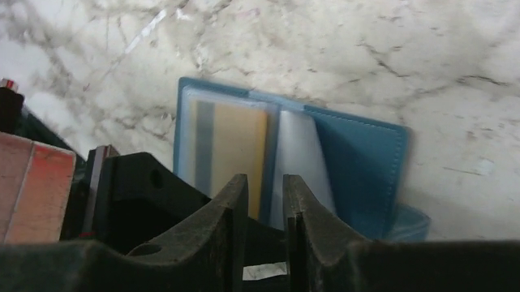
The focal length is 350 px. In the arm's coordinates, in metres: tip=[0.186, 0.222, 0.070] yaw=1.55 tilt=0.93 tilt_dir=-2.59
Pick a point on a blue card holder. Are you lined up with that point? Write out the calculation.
Blue card holder: pixel (364, 143)
Spot straight below the gripper: (330, 157)
Gap right in the picture ≈ 0.020 m
Gap up in the picture ≈ 0.010 m
Picture right, in the arm's axes = (cos(yaw), sin(yaw)) = (cos(1.55), sin(1.55)) = (0.021, 1.000)
Picture up, in the arm's axes = (-sin(yaw), cos(yaw)) = (-1.000, 0.021)
Move = gap right × picture right + gap up × picture up = 0.020 × (0.021, 1.000) + 0.010 × (-1.000, 0.021) = (-0.010, 0.020) m
Target = tip + move = (0.186, 0.222) + (-0.010, 0.020) = (0.176, 0.242) m
Length of the move = √((-0.010)² + 0.020²) = 0.022 m
Lined up (within 0.02 m)? 0.022 ≥ 0.02, so no
